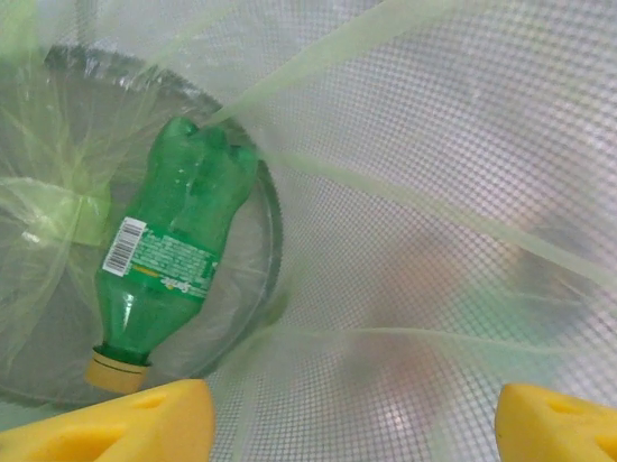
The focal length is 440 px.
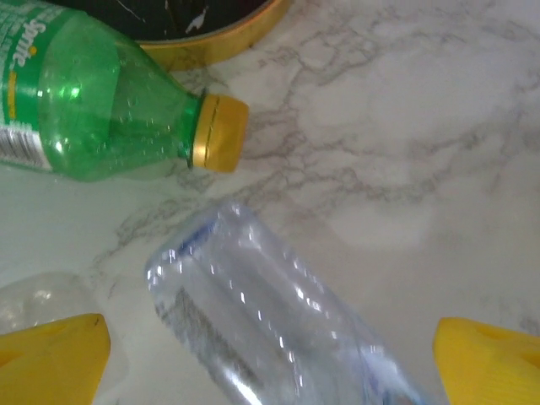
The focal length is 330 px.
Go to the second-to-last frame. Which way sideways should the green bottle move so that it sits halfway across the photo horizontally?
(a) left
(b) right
b
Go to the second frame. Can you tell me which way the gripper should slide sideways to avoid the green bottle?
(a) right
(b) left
a
